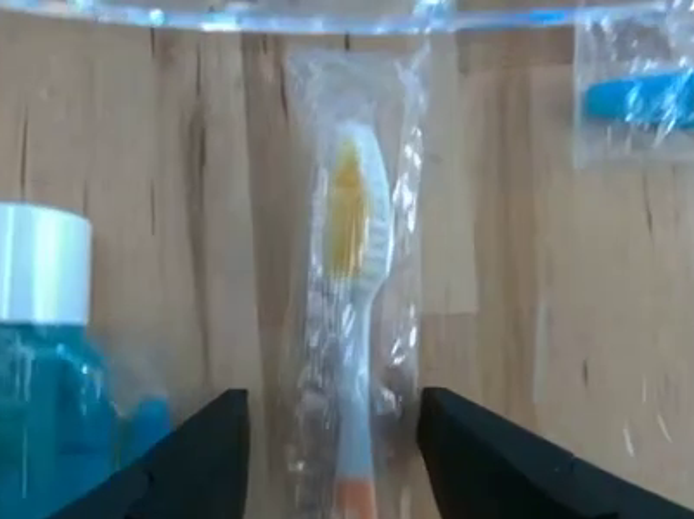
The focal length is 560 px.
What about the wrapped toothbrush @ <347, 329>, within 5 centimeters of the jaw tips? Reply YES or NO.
YES

